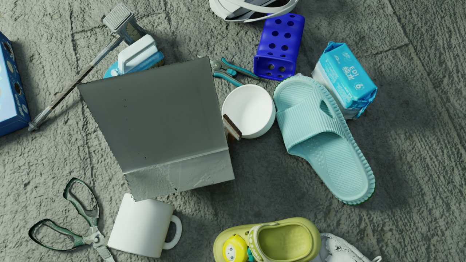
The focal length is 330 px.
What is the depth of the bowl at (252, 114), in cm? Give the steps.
Edge pixels: (249, 84), (249, 138)
Real span ≈ 10.8 cm
Span in pixels = 138 − 84 = 54 px
Depth = focal length × real span / span in pixels = 330 × 10.8 / 54 = 66.0 cm
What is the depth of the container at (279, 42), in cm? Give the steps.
Edge pixels: (288, 13), (274, 80)
Real span ≈ 14.2 cm
Span in pixels = √((288 − 274)² + (80 − 13)²) = 68 px
Depth = focal length × real span / span in pixels = 330 × 14.2 / 68 = 68.9 cm
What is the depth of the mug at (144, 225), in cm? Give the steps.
Edge pixels: (115, 218), (180, 236)
Real span ≈ 12.0 cm
Span in pixels = √((180 − 115)² + (236 − 218)²) = 67 px
Depth = focal length × real span / span in pixels = 330 × 12.0 / 67 = 59.1 cm
